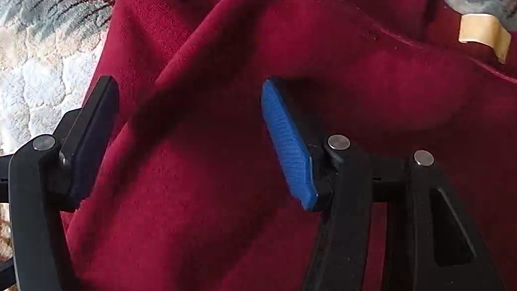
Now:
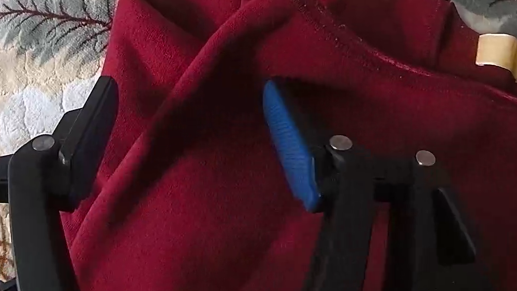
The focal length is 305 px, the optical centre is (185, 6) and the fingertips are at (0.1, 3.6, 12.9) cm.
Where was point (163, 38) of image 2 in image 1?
[165, 10]
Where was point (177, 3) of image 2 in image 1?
out of view
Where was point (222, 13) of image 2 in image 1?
out of view
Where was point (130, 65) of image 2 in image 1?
[132, 33]
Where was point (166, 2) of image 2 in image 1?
out of view
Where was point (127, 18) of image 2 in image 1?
out of view
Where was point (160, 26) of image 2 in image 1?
out of view
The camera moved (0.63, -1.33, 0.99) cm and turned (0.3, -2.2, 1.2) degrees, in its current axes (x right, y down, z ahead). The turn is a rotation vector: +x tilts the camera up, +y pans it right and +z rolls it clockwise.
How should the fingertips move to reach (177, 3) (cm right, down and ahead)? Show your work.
In image 1: out of view, so can't triangulate
Depth by eye ≈ 15.4 cm
Right of the camera = (x − centre x) × depth / focal length = (177 − 185) × 15.4 / 305 = -0.4 cm
Down from the camera = (y − centre y) × depth / focal length = (3 − 6) × 15.4 / 305 = -0.2 cm
From the fingertips = (right, down, depth) − fingertips = (-0.4, -0.2, 15.4) − (0.1, 3.6, 12.9) = (-0.5, -3.8, 2.5) cm
Between the fingers? no
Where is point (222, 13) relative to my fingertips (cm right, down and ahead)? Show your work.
In image 1: out of view, so can't triangulate
Depth by eye ≈ 14.6 cm
Right of the camera = (x − centre x) × depth / focal length = (222 − 185) × 14.6 / 305 = 1.8 cm
Down from the camera = (y − centre y) × depth / focal length = (13 − 6) × 14.6 / 305 = 0.3 cm
From the fingertips = (right, down, depth) − fingertips = (1.8, 0.3, 14.6) − (0.1, 3.6, 12.9) = (1.7, -3.3, 1.7) cm
Between the fingers? no
